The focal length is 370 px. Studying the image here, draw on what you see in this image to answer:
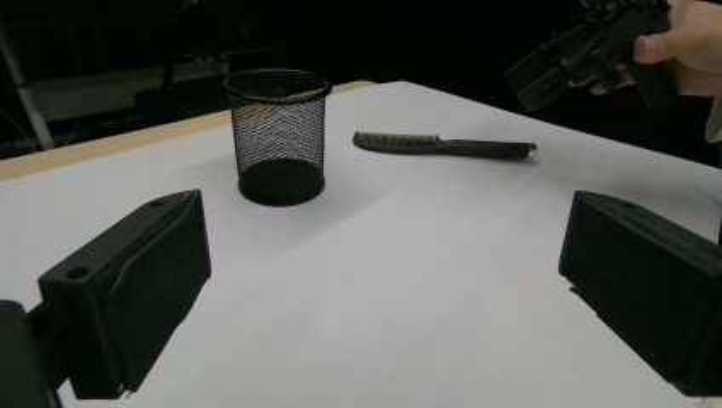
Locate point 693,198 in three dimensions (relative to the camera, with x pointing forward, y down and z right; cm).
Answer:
(40.0, -0.7, 36.4)

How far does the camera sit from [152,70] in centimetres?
152.7

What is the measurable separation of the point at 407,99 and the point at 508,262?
395mm

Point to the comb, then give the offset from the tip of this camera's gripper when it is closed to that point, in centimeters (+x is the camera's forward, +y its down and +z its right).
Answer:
(441, 147), offset (32.8, -7.0, 8.7)

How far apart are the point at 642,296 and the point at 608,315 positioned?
0.034ft

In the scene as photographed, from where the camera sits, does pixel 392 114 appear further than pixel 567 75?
Yes

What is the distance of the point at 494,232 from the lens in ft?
1.060

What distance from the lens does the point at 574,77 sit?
0.317 metres

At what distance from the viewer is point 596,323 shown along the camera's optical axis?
9.59 inches

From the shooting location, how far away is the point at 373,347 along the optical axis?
0.713ft

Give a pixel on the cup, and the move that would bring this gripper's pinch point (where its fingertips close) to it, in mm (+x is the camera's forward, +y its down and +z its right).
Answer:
(278, 135), offset (183, -57, -75)

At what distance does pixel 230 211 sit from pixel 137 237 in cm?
26.6

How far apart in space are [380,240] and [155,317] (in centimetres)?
23.9

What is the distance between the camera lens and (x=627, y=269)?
0.078 meters

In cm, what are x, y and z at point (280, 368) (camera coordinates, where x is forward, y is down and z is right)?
(20.3, 9.0, -4.4)

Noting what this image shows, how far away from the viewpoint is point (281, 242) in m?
0.291

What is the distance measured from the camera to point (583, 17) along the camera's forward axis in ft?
1.186

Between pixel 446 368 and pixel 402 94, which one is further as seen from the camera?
pixel 402 94

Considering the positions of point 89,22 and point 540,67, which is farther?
point 89,22
